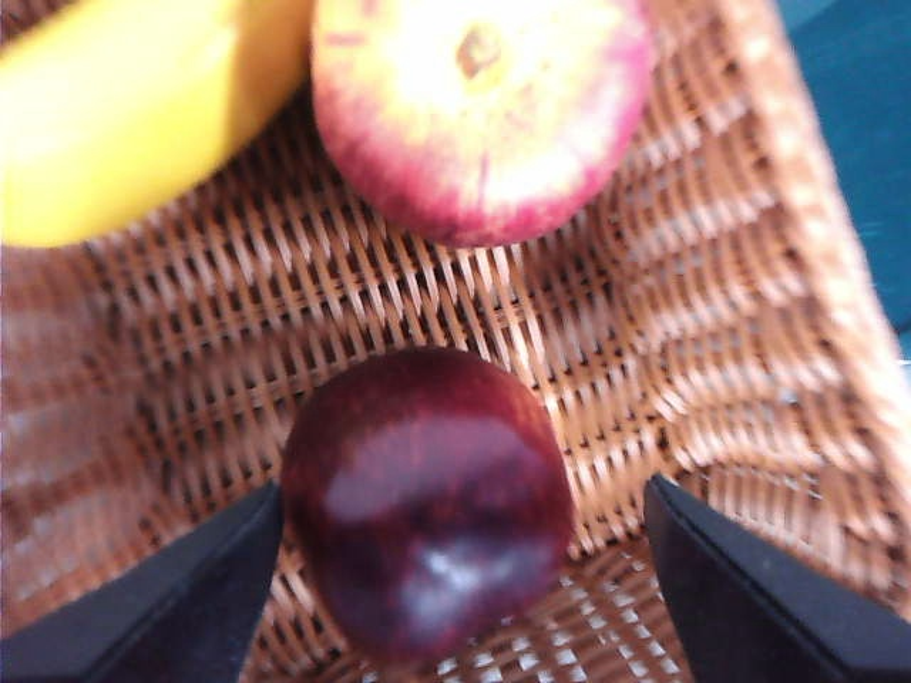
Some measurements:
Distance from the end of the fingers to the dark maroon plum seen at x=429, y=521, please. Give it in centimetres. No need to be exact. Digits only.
1
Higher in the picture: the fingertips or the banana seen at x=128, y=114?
the banana seen at x=128, y=114
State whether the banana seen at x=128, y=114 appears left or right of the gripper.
left
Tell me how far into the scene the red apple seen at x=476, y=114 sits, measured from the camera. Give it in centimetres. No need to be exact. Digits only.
12
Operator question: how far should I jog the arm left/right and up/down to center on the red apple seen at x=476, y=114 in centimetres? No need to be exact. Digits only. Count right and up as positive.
(0, 7)
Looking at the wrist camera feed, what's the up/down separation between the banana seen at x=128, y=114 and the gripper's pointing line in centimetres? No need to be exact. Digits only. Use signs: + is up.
7
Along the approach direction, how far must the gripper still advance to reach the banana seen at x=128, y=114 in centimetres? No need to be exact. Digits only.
3
